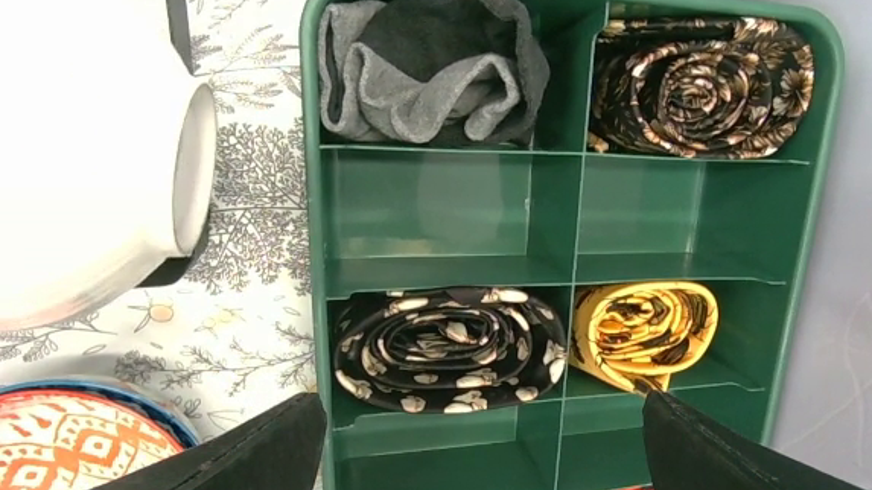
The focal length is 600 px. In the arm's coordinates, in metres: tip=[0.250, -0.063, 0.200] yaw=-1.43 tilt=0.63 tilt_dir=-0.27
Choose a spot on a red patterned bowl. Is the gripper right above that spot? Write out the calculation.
Red patterned bowl: at (69, 442)
Spot straight below the gripper: (406, 291)
Offset right in the image ≈ -0.158 m
Offset up in the image ≈ -0.073 m
Image right, in the arm's axes = (cos(yaw), sin(yaw)) = (cos(-1.43), sin(-1.43)) = (0.140, -0.990)
Image up, in the arm's axes = (-sin(yaw), cos(yaw)) = (0.990, 0.140)
Move = offset right * image right + offset up * image up = -0.158 * (0.140, -0.990) + (-0.073) * (0.990, 0.140) = (-0.094, 0.146) m
New position = tip + move = (0.250, -0.063) + (-0.094, 0.146) = (0.156, 0.083) m
Distance to move = sqrt((-0.094)^2 + 0.146^2) = 0.174 m
Lined up (within 0.02 m)? 0.174 >= 0.02, so no
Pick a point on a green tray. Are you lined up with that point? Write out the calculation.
Green tray: at (550, 218)
Spot straight below the gripper: (406, 291)
Offset right in the image ≈ 0.079 m
Offset up in the image ≈ 0.025 m
Image right, in the arm's axes = (cos(yaw), sin(yaw)) = (cos(-1.43), sin(-1.43)) = (0.140, -0.990)
Image up, in the arm's axes = (-sin(yaw), cos(yaw)) = (0.990, 0.140)
Move = offset right * image right + offset up * image up = 0.079 * (0.140, -0.990) + 0.025 * (0.990, 0.140) = (0.036, -0.075) m
New position = tip + move = (0.250, -0.063) + (0.036, -0.075) = (0.286, -0.138) m
Distance to move = sqrt(0.036^2 + (-0.075)^2) = 0.083 m
Lined up (within 0.02 m)? 0.083 >= 0.02, so no
